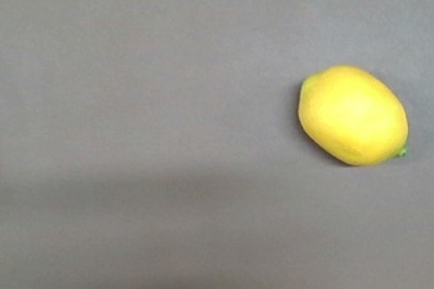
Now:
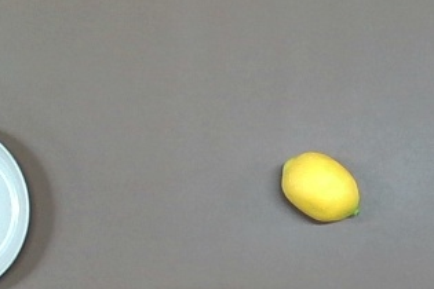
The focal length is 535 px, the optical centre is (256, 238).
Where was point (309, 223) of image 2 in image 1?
[335, 165]
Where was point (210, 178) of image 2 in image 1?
[197, 100]
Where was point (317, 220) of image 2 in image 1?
[347, 163]
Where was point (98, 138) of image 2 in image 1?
[38, 43]
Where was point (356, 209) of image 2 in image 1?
[402, 149]
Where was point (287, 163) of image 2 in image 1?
[307, 82]
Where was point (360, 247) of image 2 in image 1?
[403, 197]
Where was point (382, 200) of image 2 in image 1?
out of view
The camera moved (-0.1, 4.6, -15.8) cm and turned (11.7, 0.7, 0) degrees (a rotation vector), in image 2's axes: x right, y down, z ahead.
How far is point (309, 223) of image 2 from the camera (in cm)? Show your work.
Match in image 1: (335, 165)
Lens distortion: small
Without the rotation = (335, 165) rotated by (-11.7, -0.7, 0) degrees = (328, 275)
Shift in y = 275 − 223 = 52 px
Pixels from centre = 275 − 238 = 37 px
Depth = (focal length × move down − pixels from centre × move ahead) ÷ shift = (535 × 4.6 − 37 × (-15.8)) ÷ 52 = (2461 − (-584.6)) ÷ 52 = 3045.6 ÷ 52 = 58.6 cm
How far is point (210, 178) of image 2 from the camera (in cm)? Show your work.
Match in image 1: (197, 100)
Lens distortion: small
Without the rotation = (197, 100) rotated by (-11.7, -0.7, 0) degrees = (192, 212)
Shift in y = 212 − 178 = 34 px
Pixels from centre = 212 − 238 = -26 px
Depth = (focal length × move down − pixels from centre × move ahead) ÷ shift = (535 × 4.6 − (-26) × (-15.8)) ÷ 34 = (2461 − 410.8) ÷ 34 = 2050.2 ÷ 34 = 60.3 cm
